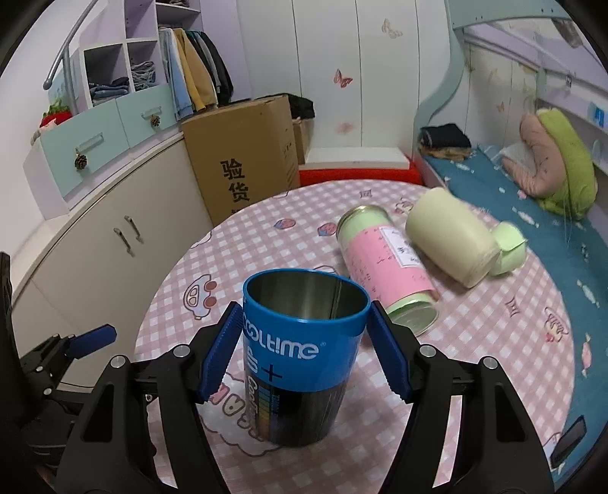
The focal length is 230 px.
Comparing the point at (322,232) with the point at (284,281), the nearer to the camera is the point at (284,281).
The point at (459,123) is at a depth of 123.9 cm.
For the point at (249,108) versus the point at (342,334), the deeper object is the point at (249,108).
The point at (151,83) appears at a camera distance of 76.7 cm.
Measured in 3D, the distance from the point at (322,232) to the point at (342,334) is 24.4 cm.
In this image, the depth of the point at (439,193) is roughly 23.4 cm.
